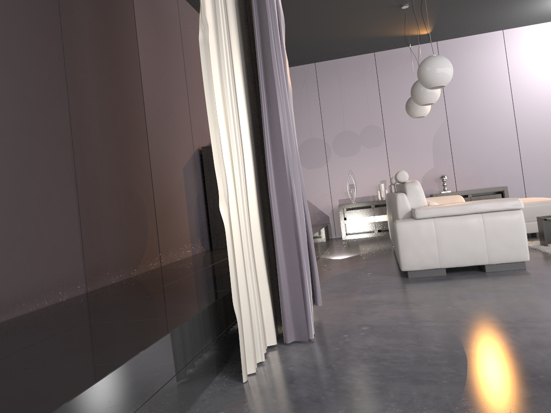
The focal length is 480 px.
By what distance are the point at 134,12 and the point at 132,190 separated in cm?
152

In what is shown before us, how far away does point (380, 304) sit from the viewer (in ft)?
9.77

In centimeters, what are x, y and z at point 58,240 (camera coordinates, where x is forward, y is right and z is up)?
(266, -121, -32)

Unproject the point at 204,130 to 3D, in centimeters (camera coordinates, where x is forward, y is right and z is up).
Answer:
(523, -78, 57)

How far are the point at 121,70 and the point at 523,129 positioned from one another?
20.7 feet

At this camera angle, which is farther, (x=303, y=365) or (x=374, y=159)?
(x=374, y=159)

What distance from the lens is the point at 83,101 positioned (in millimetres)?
3064

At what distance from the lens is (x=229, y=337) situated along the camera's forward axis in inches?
87.8

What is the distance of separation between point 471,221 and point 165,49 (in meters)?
3.07

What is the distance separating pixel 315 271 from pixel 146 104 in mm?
2060

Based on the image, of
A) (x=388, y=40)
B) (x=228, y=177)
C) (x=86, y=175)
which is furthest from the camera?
(x=388, y=40)

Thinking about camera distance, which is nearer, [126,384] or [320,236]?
[126,384]

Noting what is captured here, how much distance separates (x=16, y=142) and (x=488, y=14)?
21.3 feet

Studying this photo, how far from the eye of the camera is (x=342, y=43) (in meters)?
7.27

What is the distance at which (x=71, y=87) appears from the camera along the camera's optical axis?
296cm

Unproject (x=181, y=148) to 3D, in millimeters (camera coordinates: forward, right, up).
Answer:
(4541, -900, 332)

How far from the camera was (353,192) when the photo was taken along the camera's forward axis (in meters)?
7.70

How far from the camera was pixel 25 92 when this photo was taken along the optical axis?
2.54m

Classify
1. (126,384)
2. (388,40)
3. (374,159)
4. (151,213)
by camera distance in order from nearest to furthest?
(126,384) → (151,213) → (388,40) → (374,159)

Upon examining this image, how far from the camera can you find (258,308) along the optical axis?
2121 mm

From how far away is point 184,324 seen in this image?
1.77 metres

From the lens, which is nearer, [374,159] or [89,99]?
[89,99]

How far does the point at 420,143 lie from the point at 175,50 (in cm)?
457
